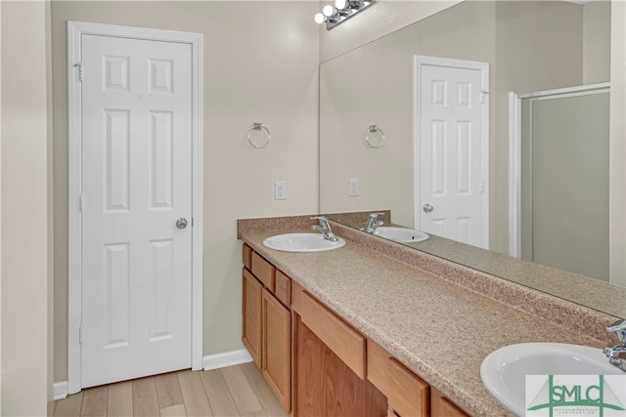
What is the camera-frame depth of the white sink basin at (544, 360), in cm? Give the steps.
Edges: (491, 395), (601, 349)
Real size across the line of sight ≈ 28.0 cm
Size in pixels = √((601 - 491)² + (395 - 349)²) = 119 px
Focal length ≈ 460 px
Depth = focal length · real size / size in pixels = 460 · 28.0 / 119 = 108.2 cm
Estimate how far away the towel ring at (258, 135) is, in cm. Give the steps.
Edges: (258, 122), (258, 149)
Real size across the line of sight ≈ 17.0 cm
Size in pixels = 149 - 122 = 27 px
Depth = focal length · real size / size in pixels = 460 · 17.0 / 27 = 289.6 cm
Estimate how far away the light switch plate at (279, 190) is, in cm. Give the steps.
Edges: (280, 181), (280, 200)
Real size across the line of sight ≈ 12.4 cm
Size in pixels = 200 - 181 = 19 px
Depth = focal length · real size / size in pixels = 460 · 12.4 / 19 = 300.2 cm
